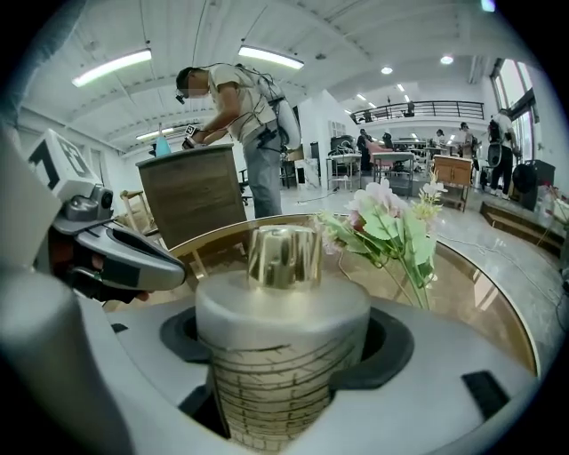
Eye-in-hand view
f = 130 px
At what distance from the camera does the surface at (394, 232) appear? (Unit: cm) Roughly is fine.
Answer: Approximately 12 centimetres.
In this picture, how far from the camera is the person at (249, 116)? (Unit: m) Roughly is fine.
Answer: Approximately 0.71 metres.
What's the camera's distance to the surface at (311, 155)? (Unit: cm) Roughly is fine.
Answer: Approximately 342 centimetres.
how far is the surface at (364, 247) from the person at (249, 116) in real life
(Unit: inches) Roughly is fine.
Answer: Approximately 38 inches.
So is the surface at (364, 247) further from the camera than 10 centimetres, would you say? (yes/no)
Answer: Yes.
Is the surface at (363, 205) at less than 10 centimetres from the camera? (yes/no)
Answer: No.
